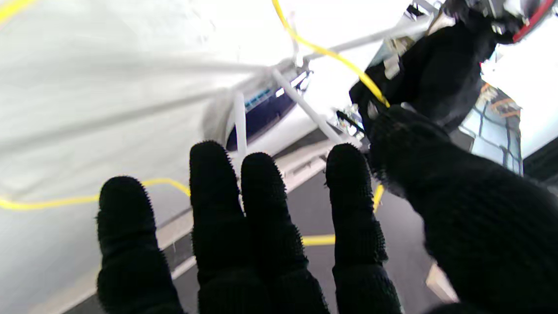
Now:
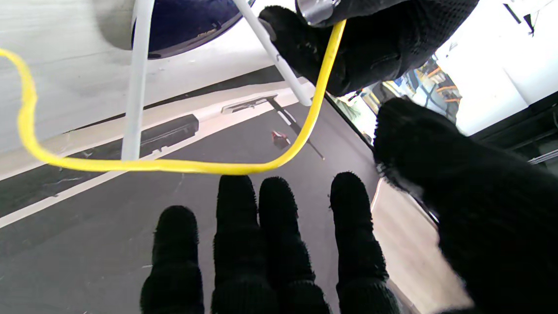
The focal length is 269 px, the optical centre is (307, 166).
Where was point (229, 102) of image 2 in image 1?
[290, 166]
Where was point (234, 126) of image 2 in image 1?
[298, 186]
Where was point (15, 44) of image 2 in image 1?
[158, 167]
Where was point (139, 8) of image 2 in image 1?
[235, 129]
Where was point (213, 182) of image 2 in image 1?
hidden
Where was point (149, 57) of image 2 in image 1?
[234, 151]
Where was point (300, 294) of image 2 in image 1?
on the gripper
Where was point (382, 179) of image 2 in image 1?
hidden
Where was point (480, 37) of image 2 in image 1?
[525, 44]
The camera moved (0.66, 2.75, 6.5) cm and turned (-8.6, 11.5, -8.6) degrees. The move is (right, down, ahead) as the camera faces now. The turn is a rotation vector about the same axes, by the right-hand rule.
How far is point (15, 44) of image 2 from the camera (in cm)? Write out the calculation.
In image 1: (158, 167)
Lens distortion: too large to triangulate
Depth ≈ 23.3 cm
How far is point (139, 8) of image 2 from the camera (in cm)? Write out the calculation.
In image 1: (235, 129)
Lens distortion: small
Without the rotation = (235, 129) rotated by (8.6, -11.5, 8.6) degrees = (180, 66)
Disparity in y = 66 − 8 = 58 px
Pixels from centre = 66 − 166 = -100 px
Depth = (focal length × move down − pixels from centre × move ahead) ÷ disparity = (269 × 2.75 − (-100) × 6.5) ÷ 58 = (739.75 − (-650)) ÷ 58 = 1389.75 ÷ 58 = 24.0 cm
